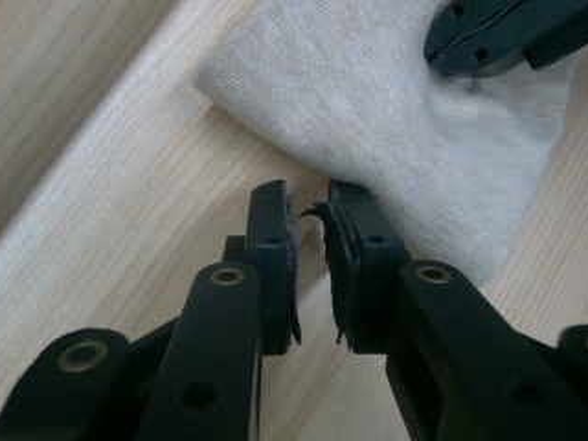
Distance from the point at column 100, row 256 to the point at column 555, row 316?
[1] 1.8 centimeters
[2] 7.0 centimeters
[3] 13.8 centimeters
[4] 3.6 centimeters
[3]
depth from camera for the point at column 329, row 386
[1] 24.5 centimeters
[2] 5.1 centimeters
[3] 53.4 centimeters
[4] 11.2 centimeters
[4]
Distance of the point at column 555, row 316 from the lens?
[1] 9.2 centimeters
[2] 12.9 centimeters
[2]
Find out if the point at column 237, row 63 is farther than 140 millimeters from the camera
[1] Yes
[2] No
[2]
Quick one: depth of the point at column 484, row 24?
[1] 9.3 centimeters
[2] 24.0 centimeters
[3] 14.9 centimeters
[1]
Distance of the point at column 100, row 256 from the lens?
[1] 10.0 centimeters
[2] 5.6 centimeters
[1]
